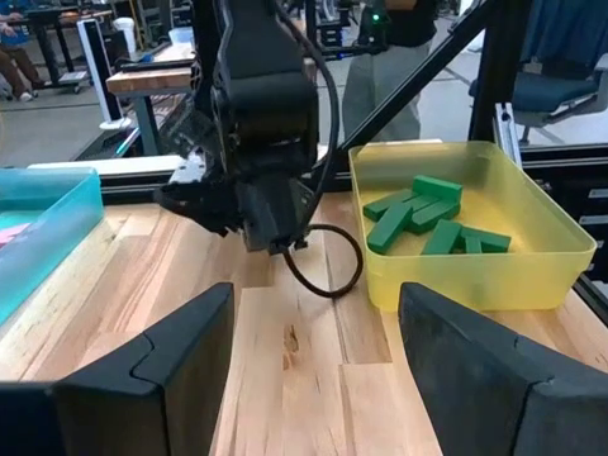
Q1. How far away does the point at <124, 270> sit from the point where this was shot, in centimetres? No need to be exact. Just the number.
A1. 45

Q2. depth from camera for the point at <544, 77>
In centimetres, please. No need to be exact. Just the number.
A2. 237

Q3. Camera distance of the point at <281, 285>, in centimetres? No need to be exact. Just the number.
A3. 42

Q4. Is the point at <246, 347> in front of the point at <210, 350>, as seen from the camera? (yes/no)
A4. No

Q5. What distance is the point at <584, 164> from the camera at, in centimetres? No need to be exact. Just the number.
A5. 58

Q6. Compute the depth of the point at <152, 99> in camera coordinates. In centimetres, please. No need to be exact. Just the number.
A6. 162

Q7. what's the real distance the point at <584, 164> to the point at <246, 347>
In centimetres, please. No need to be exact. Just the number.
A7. 53

